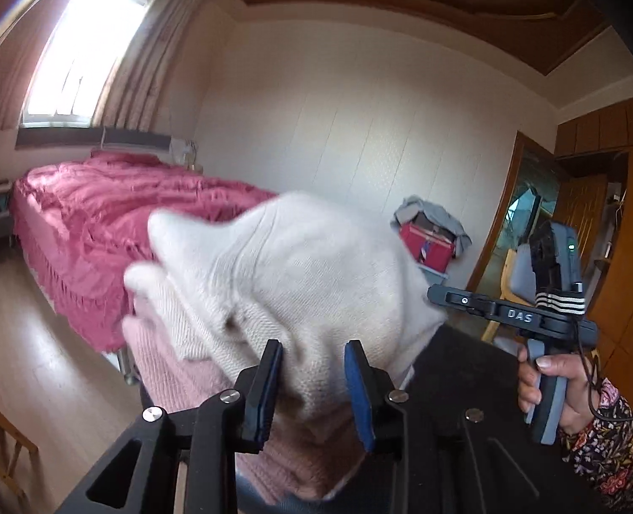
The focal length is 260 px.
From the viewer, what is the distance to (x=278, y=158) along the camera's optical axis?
263.4cm

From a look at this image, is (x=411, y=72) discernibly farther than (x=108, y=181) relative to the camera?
Yes

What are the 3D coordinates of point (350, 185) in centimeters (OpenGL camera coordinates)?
(33.3, 71.2, -249.2)

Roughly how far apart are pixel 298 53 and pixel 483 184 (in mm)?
2416

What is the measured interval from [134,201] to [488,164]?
2.526 m

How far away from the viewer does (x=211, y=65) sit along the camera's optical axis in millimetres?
2440

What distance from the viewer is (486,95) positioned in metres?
1.687

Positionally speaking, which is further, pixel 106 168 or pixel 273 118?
pixel 273 118

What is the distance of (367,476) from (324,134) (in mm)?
2715

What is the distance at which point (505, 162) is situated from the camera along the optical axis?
1803 mm

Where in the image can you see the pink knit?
(179,375)

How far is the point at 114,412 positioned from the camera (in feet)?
1.496

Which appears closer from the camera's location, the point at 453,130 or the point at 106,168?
the point at 106,168

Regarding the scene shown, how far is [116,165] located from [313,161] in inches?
72.96

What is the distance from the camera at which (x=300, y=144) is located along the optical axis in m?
2.548

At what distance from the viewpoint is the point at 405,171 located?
7.510 feet

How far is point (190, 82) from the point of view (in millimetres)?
2287

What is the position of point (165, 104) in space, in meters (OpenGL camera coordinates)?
(-1.620, 1.707, -2.127)

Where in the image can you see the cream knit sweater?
(301,287)
